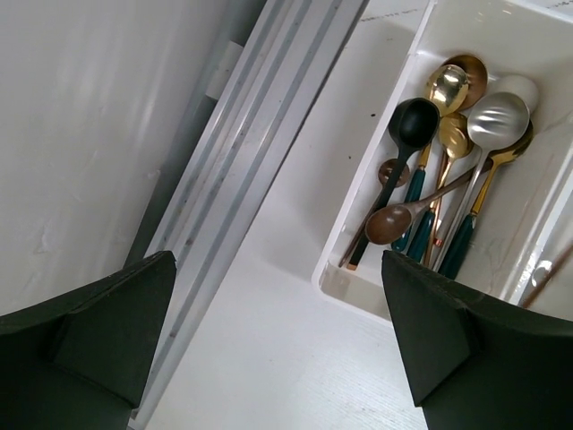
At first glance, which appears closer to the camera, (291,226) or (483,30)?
(483,30)

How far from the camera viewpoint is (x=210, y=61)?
441mm

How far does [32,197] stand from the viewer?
259 mm

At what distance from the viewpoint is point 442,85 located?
0.33 m

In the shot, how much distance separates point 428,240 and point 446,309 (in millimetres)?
279

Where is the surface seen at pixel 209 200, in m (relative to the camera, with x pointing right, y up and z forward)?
(-0.091, 0.023, 0.405)

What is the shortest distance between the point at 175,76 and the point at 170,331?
11.37 inches

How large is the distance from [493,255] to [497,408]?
0.869ft

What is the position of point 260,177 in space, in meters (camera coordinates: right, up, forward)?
(-0.032, 0.047, 0.390)

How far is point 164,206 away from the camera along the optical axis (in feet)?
1.46

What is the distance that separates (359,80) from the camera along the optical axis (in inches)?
14.22

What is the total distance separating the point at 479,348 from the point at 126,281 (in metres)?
0.10

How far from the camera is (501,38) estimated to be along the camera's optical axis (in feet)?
0.97

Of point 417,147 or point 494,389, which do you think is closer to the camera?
point 494,389

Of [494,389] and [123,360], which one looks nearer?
[494,389]

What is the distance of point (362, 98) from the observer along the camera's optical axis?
361mm

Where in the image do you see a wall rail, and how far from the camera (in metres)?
[241,152], 0.397 metres

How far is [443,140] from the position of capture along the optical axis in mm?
340
